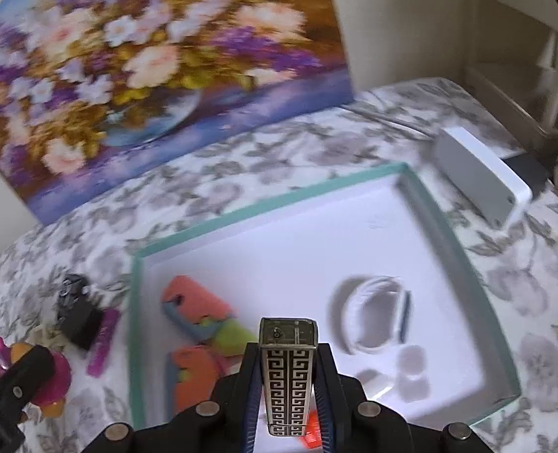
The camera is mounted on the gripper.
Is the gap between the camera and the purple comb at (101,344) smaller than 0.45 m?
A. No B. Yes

B.

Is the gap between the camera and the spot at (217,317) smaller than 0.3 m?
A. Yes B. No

A.

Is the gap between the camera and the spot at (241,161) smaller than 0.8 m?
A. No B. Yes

B.

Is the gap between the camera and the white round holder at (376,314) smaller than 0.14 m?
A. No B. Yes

A.

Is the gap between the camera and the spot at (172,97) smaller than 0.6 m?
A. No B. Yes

B.

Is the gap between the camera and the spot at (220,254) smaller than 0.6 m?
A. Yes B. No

A.

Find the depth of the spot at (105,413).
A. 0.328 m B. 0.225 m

B.

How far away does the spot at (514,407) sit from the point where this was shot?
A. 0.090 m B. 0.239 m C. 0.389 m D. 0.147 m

D.

